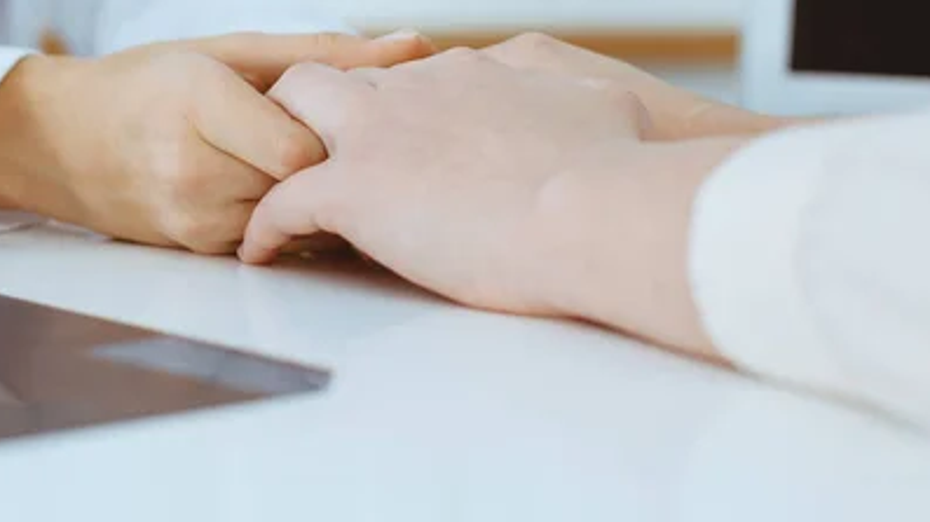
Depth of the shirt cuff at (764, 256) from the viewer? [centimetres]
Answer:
Around 78.5 cm.
